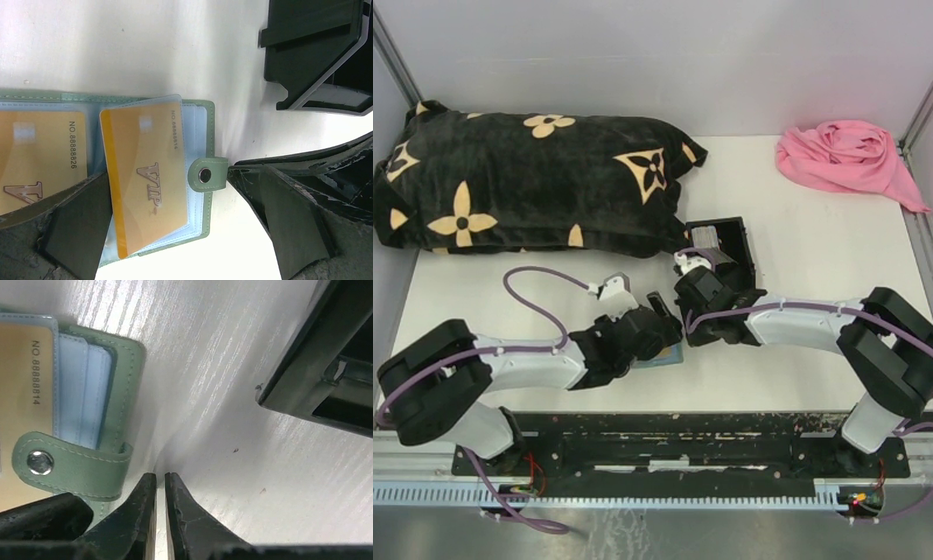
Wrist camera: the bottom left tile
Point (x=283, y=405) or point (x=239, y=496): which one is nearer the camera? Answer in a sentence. It's point (x=283, y=405).
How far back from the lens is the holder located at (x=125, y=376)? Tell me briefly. Approximately 5.5 inches.
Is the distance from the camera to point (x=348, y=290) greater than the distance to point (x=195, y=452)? No.
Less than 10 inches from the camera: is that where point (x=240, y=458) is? Yes.
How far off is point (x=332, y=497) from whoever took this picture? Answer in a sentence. It's about 5.7 inches away.
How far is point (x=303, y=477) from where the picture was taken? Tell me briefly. About 5.7 inches from the camera.
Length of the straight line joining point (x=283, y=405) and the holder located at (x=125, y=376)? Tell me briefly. Somewhere around 2.5 inches.
